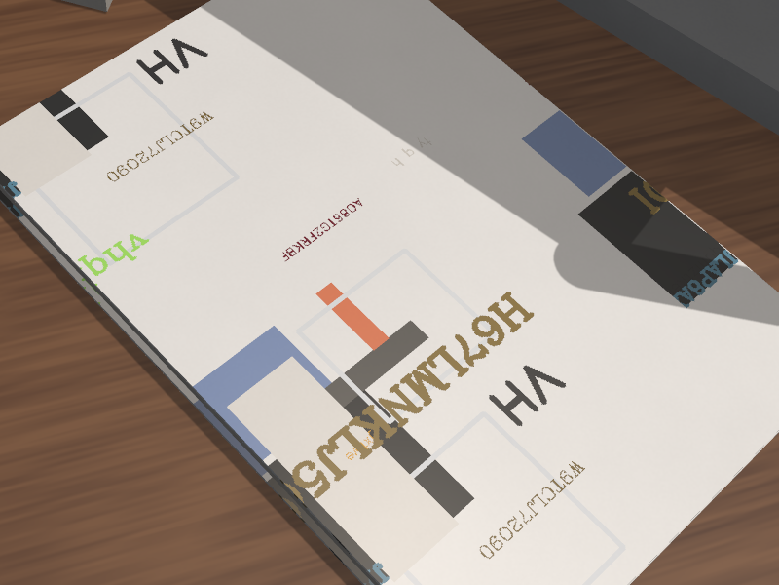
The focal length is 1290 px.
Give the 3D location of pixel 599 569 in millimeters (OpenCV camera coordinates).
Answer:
(43, 56, 264)

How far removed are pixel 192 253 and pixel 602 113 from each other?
117 mm

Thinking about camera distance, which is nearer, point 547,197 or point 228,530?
point 228,530

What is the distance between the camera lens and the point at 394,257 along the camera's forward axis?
11.71 inches

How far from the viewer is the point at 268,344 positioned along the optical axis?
282 millimetres

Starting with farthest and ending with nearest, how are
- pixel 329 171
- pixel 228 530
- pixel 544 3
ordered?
pixel 544 3 > pixel 329 171 > pixel 228 530

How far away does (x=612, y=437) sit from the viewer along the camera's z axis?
0.918 ft

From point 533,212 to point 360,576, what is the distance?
97 millimetres

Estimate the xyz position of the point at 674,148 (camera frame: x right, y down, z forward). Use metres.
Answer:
(0.074, -0.037, 0.335)

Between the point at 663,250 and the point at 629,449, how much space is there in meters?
0.054

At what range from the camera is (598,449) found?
278 millimetres

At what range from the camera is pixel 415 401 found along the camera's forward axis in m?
0.279

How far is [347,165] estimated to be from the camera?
0.310 m

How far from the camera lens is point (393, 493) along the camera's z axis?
0.268m

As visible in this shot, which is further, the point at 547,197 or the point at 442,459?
the point at 547,197

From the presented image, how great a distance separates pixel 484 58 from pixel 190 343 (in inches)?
4.36

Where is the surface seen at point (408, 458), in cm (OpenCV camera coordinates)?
(0.4, 3.5, 27.2)

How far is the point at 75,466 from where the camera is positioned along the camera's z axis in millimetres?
273

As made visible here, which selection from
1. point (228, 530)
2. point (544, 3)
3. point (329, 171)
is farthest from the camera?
point (544, 3)

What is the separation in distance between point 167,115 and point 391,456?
10.2 cm

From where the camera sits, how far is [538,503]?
0.886 feet

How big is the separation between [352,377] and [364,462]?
2.0 cm
